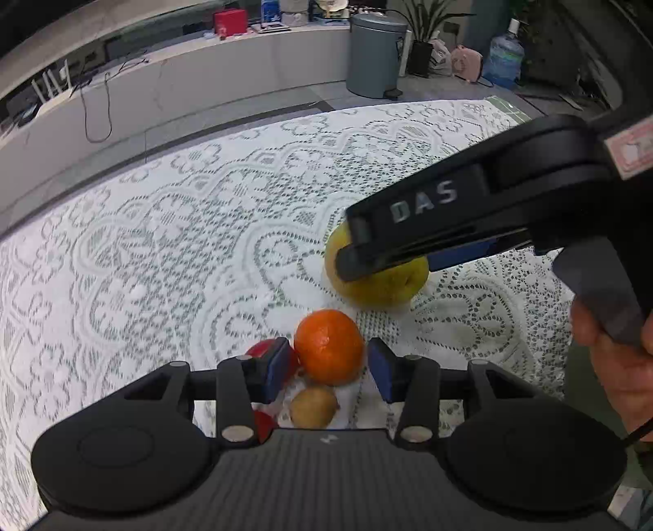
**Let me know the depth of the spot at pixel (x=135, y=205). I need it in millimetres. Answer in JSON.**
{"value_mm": 264}

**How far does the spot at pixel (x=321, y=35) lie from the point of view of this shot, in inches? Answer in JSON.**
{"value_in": 43.1}

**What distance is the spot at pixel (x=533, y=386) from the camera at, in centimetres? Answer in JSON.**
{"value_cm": 7.1}

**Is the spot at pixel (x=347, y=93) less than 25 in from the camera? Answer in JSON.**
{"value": false}

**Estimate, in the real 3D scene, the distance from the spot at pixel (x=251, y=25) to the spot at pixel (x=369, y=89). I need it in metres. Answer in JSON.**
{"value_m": 0.673}

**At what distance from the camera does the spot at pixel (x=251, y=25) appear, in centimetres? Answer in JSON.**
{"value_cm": 106.8}

